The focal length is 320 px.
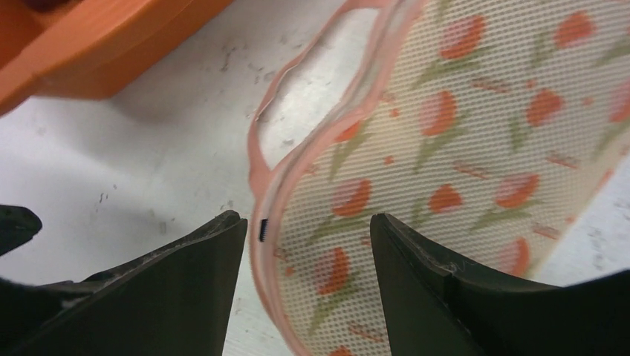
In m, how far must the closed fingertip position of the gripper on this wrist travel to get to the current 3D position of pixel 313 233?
0.053

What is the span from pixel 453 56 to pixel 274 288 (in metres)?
0.178

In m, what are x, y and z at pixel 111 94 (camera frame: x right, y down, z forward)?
(-0.168, -0.070, 0.268)

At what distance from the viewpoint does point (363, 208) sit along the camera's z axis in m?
0.204

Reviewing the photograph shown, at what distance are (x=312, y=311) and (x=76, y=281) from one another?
0.224 m

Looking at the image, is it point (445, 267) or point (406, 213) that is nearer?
point (445, 267)

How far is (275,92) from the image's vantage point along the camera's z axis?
0.256 metres

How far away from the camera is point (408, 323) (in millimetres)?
93

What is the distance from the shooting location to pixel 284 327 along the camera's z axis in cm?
19.8

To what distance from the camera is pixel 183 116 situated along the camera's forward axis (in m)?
0.267

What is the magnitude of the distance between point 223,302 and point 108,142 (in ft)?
0.748

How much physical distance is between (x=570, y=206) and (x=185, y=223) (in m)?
0.278

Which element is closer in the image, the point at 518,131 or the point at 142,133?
the point at 518,131

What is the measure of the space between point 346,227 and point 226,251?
0.322 feet

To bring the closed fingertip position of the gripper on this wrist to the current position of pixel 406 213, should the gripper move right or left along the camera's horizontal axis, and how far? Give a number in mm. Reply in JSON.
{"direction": "right", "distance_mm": 63}

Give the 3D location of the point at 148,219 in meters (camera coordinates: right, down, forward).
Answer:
(-0.138, 0.035, 0.271)

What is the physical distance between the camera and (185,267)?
0.083 m

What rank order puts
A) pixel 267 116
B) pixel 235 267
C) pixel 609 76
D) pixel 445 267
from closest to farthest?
1. pixel 445 267
2. pixel 235 267
3. pixel 609 76
4. pixel 267 116

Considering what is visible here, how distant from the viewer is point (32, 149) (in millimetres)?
286

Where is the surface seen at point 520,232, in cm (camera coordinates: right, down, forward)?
(13.0, 3.4, 19.9)

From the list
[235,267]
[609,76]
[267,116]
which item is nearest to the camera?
[235,267]

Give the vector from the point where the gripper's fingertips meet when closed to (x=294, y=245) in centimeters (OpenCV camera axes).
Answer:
(-0.8, 2.3, 4.8)

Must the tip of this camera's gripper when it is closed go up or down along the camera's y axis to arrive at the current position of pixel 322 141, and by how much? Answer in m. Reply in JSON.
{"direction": "up", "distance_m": 0.042}

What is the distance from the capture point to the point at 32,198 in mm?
286

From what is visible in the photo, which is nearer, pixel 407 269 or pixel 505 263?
pixel 407 269

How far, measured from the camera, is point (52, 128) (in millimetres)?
283

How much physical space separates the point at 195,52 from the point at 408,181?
0.199 metres
